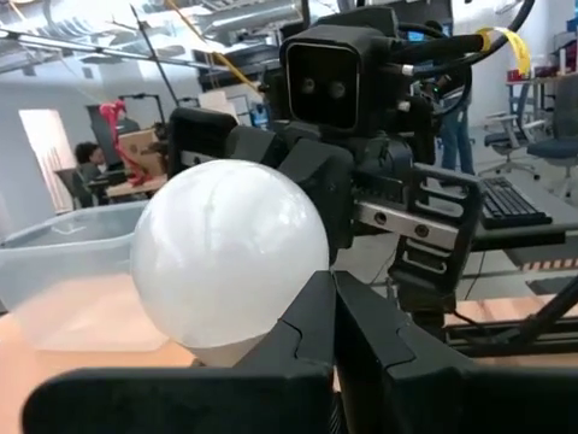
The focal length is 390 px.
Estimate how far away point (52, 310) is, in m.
0.818
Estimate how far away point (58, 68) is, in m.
5.096
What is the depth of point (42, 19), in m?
4.290
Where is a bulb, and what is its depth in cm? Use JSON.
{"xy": [229, 261], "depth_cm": 12.3}
